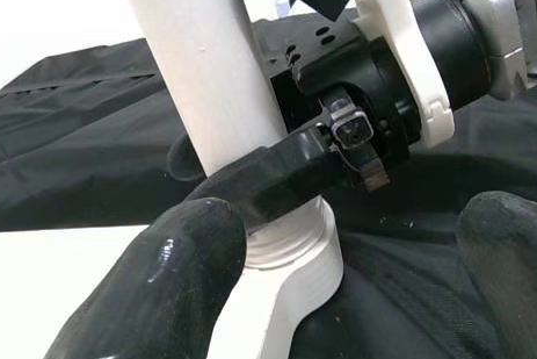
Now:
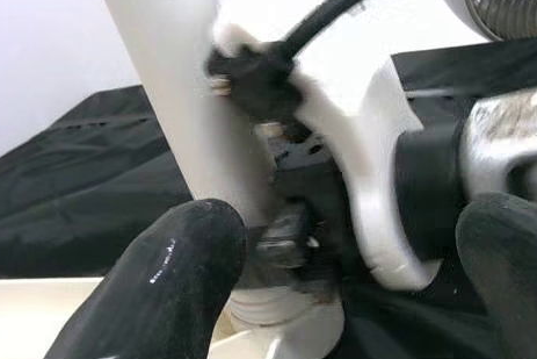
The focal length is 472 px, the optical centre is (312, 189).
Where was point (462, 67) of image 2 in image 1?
hidden
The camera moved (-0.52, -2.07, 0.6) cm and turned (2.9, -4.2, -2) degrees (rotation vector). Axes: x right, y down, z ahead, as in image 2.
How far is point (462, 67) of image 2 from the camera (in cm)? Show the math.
Same point in image 1: hidden, so can't triangulate
Depth by eye ≈ 47.2 cm
